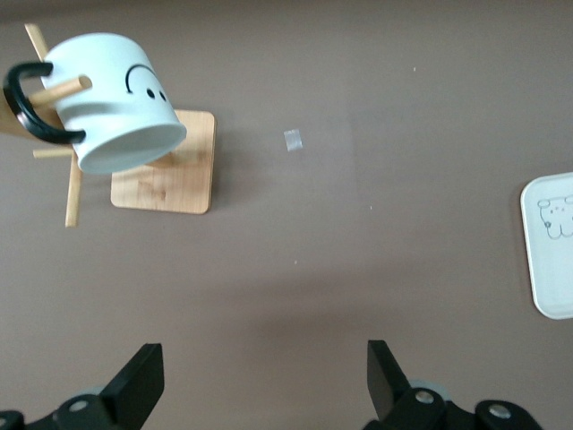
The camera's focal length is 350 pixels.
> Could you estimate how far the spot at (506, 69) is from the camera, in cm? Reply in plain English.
The spot at (506, 69) is at a depth of 52.5 cm.
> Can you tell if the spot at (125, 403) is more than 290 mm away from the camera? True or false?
false
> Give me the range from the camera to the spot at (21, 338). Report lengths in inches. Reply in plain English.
Along the camera's viewing axis, the spot at (21, 338) is 22.9 in out.
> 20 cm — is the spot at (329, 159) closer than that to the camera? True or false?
false
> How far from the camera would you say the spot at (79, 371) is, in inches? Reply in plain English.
From the lens, the spot at (79, 371) is about 22.8 in away.
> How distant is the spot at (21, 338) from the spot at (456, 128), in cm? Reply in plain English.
Between the spot at (456, 128) and the spot at (21, 338), the distance is 79.1 cm.
